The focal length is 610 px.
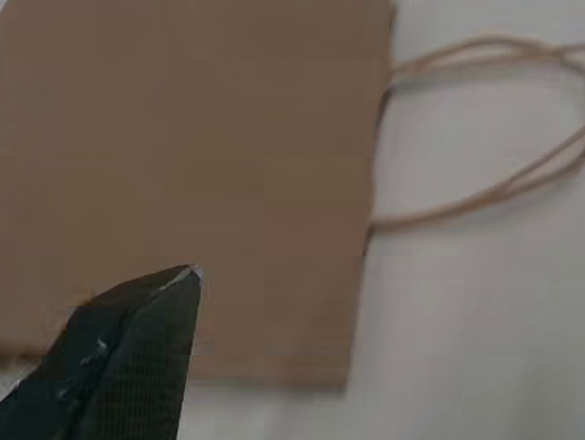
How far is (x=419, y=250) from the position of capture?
0.669ft

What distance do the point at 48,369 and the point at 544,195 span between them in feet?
0.564

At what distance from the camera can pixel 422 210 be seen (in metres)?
0.212

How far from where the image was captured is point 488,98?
0.774 feet

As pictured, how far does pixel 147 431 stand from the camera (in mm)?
78

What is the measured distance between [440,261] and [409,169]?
1.69 inches

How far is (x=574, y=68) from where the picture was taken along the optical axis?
232 mm

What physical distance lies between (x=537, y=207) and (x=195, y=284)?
137mm

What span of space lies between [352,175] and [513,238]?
61 mm

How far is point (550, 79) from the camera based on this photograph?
23.2 cm

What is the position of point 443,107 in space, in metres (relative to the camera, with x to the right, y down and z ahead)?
(0.061, -0.045, 0.241)

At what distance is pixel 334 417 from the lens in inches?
6.99

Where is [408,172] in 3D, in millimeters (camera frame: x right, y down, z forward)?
(44, -18, 225)

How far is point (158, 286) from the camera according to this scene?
0.285 feet

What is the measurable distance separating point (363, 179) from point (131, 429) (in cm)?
15.8

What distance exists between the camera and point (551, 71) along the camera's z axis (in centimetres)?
23.4

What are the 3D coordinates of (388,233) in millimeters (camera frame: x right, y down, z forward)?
(34, 5, 212)

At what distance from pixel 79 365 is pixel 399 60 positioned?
22.5 cm
